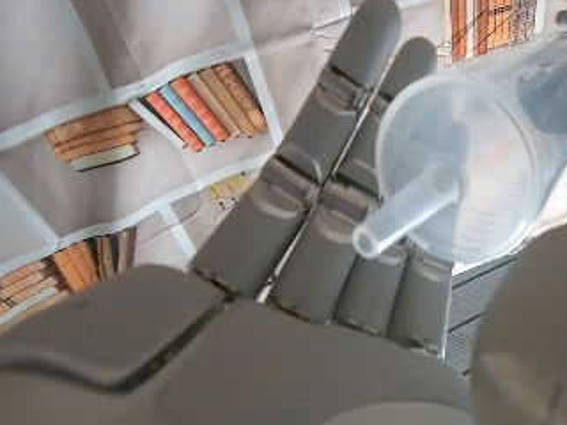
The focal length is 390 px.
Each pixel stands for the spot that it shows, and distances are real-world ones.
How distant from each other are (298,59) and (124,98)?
237 mm

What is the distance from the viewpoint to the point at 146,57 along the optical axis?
59.7cm

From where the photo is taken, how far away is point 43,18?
22.75 inches

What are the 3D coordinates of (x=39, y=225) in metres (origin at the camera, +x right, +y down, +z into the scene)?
(-0.337, 0.021, 0.712)

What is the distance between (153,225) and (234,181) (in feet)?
0.467

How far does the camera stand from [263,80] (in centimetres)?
63.5

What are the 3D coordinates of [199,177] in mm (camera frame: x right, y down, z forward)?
(-121, -49, 699)

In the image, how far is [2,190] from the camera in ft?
2.224

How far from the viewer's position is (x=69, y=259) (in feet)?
2.473

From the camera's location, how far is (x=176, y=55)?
23.85 inches

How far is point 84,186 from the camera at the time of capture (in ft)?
2.257

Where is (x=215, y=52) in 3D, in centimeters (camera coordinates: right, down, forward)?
(-8.4, -20.6, 61.3)

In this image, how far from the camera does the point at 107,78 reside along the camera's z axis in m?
0.608

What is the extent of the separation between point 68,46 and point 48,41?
0.019 m

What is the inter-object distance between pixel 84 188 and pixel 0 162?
9.0cm

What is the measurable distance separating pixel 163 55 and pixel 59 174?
0.727 feet

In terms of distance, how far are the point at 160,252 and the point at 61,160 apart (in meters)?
0.183

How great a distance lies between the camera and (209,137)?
26.40 inches
